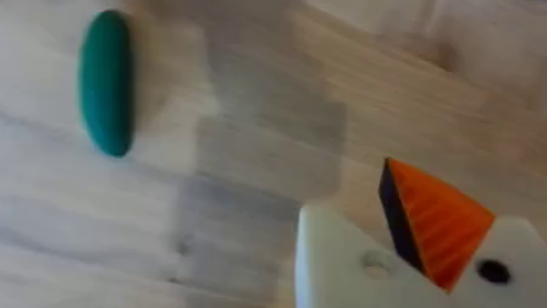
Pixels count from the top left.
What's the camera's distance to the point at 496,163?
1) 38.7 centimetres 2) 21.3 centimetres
1) 38.7 centimetres

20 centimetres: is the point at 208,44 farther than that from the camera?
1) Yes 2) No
1) Yes

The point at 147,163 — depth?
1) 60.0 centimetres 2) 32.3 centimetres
2) 32.3 centimetres

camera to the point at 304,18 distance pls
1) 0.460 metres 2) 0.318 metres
2) 0.318 metres

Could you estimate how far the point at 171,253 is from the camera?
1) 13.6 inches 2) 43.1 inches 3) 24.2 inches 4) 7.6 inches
1) 13.6 inches

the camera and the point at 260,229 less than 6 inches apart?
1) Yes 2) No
2) No

